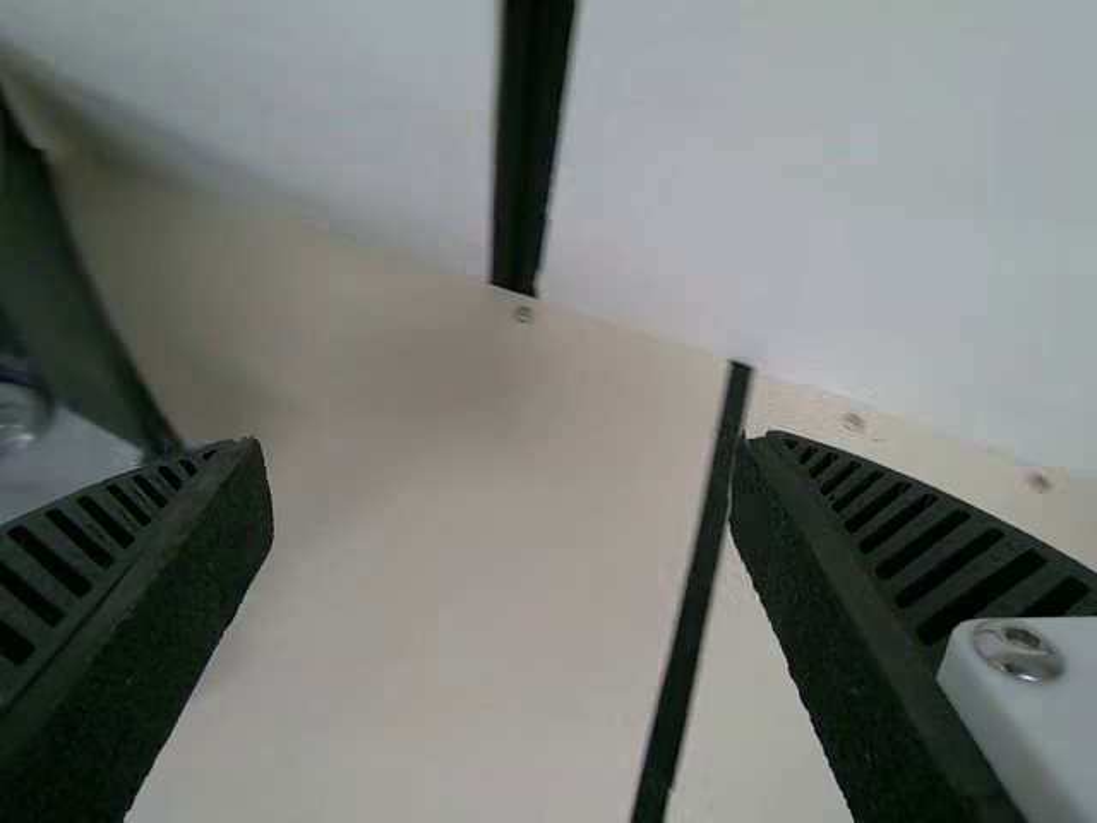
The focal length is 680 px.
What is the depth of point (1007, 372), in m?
0.440
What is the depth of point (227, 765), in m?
0.349
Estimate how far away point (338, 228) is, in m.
0.528
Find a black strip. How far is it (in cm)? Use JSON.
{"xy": [535, 38], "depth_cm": 34.8}
